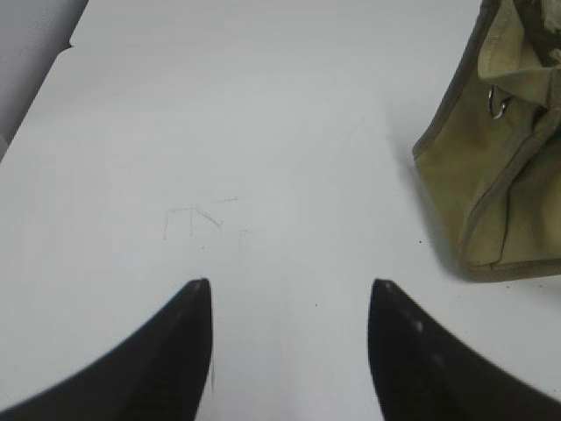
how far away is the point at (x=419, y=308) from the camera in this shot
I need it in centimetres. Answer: Maybe 9.8 cm.
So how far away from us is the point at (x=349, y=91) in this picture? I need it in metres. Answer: Looks like 0.502 m.
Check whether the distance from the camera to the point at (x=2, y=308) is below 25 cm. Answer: No.
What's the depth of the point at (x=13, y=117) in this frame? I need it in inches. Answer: Somewhere near 19.6 in.
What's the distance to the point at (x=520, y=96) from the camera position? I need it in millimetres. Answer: 240 mm or so.
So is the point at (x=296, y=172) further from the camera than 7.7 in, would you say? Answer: Yes.
